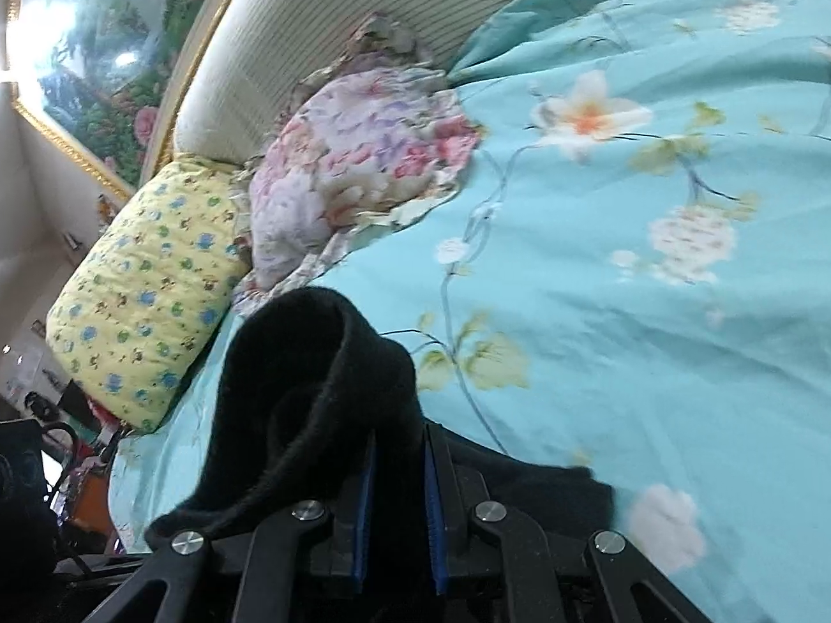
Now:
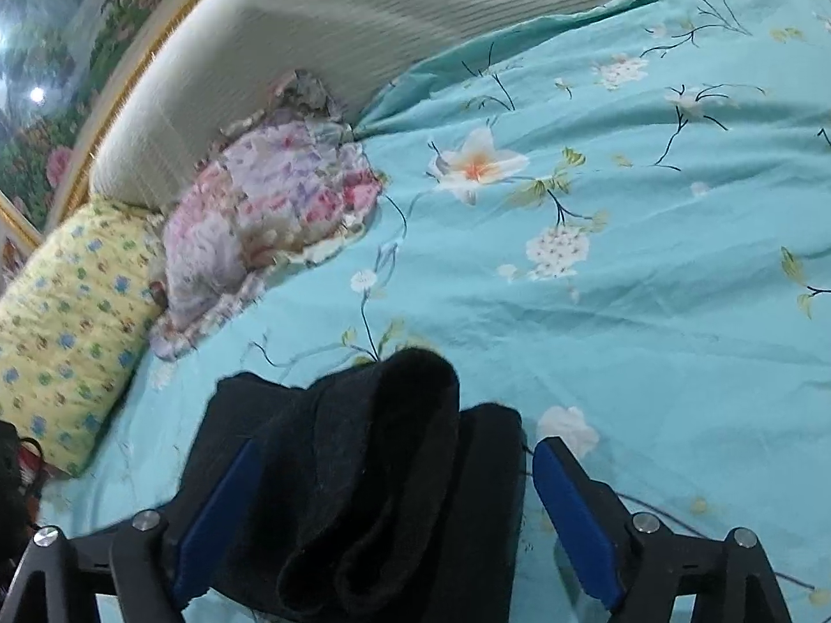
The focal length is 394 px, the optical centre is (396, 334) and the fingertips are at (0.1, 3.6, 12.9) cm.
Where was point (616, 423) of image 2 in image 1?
[736, 534]
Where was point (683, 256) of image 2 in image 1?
out of view
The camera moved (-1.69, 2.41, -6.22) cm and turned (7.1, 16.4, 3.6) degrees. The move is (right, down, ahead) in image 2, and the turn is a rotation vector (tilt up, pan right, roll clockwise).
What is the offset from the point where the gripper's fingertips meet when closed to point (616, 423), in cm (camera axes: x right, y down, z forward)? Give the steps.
In image 1: (736, 534)
Lens distortion: too large to triangulate
Estimated depth ≈ 15.2 cm
Right of the camera ≈ 9.8 cm
Down from the camera ≈ 3.9 cm
Offset = (right, down, depth) - fingertips = (9.8, 3.9, 15.2) - (0.1, 3.6, 12.9) = (9.7, 0.3, 2.3) cm
Would the fingertips close on that exact spot? no
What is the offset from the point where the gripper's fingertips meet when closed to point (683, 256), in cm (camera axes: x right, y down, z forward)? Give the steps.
In image 1: out of view, so can't triangulate
Estimated depth ≈ 16.1 cm
Right of the camera ≈ 14.9 cm
Down from the camera ≈ -4.1 cm
Offset = (right, down, depth) - fingertips = (14.9, -4.1, 16.1) - (0.1, 3.6, 12.9) = (14.8, -7.7, 3.2) cm
Would the fingertips close on that exact spot? no
